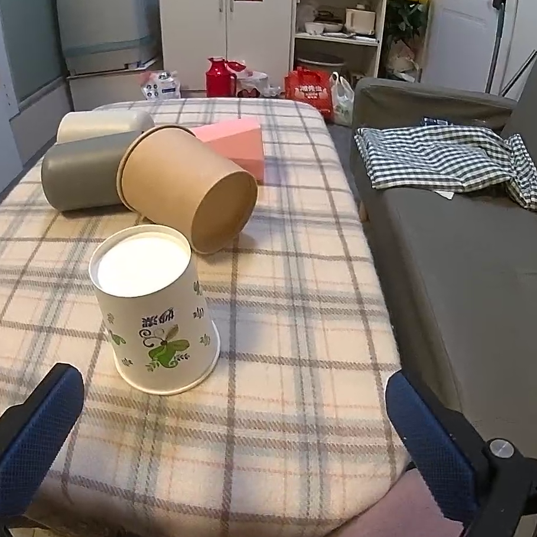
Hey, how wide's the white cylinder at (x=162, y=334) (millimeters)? Just about 54 millimeters.
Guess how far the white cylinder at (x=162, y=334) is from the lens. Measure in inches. 7.1 inches.
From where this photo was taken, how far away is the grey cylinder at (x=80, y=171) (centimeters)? 30.6 centimeters or so.
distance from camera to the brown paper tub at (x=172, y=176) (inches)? Roughly 10.3 inches from the viewpoint.
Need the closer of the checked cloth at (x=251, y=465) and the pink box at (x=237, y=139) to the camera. The checked cloth is closer.
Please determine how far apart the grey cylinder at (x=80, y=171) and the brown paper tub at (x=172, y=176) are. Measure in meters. Just about 0.107 meters.
